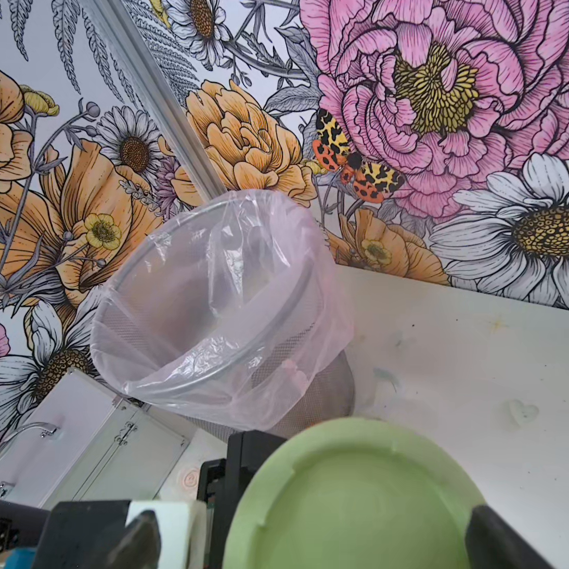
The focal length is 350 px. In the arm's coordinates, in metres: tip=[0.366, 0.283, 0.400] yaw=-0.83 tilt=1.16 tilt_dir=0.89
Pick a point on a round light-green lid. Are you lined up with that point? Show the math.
Round light-green lid: at (355, 525)
Where the gripper would land if lowered vertically: (326, 530)
Offset right in the picture ≈ 0.008 m
Offset up in the picture ≈ 0.002 m
Picture right, in the arm's axes = (cos(yaw), sin(yaw)) = (cos(-0.83), sin(-0.83)) = (0.675, -0.738)
Picture up, in the arm's axes = (-sin(yaw), cos(yaw)) = (0.738, 0.675)
Move = offset right × picture right + offset up × picture up = 0.008 × (0.675, -0.738) + 0.002 × (0.738, 0.675) = (0.007, -0.005) m
New position = tip + move = (0.366, 0.283) + (0.007, -0.005) = (0.373, 0.278) m
Length of the move = √(0.007² + (-0.005)²) = 0.009 m
Lined up (within 0.02 m)? 0.009 < 0.02, so yes
